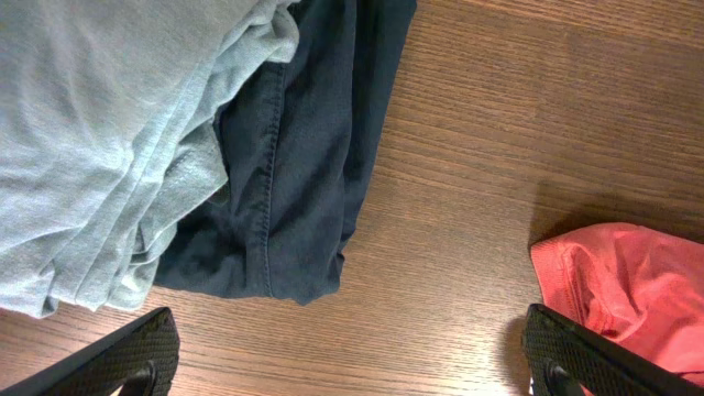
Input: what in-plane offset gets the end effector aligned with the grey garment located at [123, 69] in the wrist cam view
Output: Pointing the fingers straight at the grey garment located at [123, 69] calls for a shift of 7.7 cm left and 5.9 cm up.
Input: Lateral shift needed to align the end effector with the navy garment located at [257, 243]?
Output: The lateral move that lines the hand up with the navy garment located at [257, 243] is 4.8 cm left.
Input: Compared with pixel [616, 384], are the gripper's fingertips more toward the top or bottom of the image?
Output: The gripper's fingertips are nearer the top of the image than pixel [616, 384].
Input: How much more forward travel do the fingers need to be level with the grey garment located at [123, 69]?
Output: The approach-axis offset between the TCP and the grey garment located at [123, 69] is 5.5 cm.
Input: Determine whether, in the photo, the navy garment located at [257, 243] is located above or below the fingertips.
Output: The navy garment located at [257, 243] appears above the fingertips in the photo.
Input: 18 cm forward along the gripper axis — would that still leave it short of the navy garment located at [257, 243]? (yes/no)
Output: no
